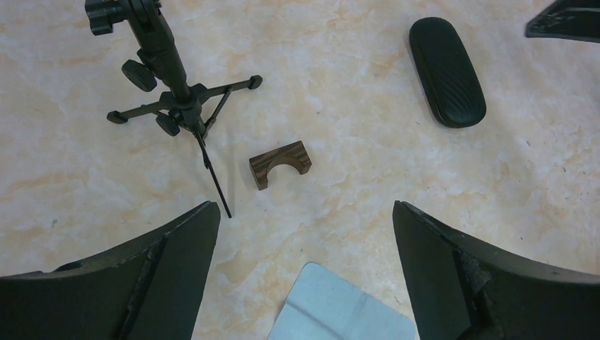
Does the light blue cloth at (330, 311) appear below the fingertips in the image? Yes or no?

Yes.

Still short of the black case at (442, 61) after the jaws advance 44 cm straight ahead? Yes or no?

No.

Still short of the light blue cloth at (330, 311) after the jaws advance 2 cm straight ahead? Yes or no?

No.

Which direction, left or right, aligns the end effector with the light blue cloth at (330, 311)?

Right.

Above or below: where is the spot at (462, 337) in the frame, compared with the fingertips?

Below.

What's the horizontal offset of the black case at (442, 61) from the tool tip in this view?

Right by 17.4 cm.

